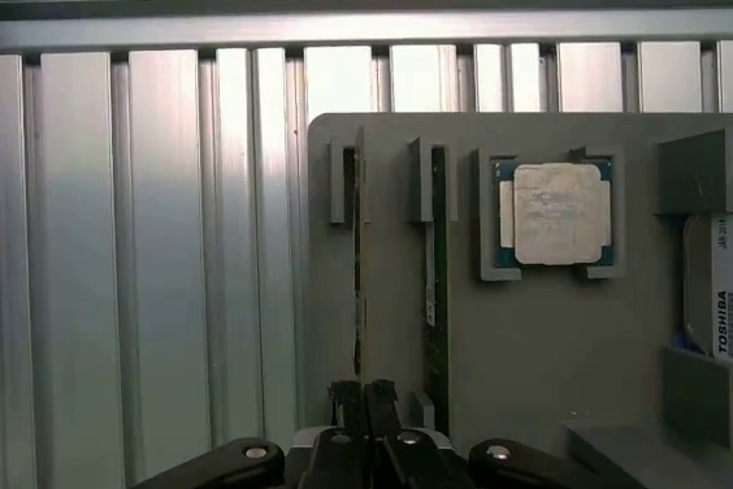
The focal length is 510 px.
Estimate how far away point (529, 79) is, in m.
0.240
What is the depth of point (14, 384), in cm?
23.0
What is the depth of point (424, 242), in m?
0.229
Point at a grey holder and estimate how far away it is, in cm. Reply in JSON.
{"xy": [540, 349], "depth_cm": 23.1}
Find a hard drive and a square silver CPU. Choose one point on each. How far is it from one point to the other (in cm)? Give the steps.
Hard drive: pixel (723, 301), depth ≈ 20.5 cm
Square silver CPU: pixel (555, 213), depth ≈ 21.8 cm
Difference in the image plane ≈ 7.2 cm
Depth difference = 21.8 - 20.5 = 1.3 cm
Distance = sqrt(difference in the image plane^2 + depth difference^2) = sqrt(7.2^2 + 1.3^2) = 7.3 cm
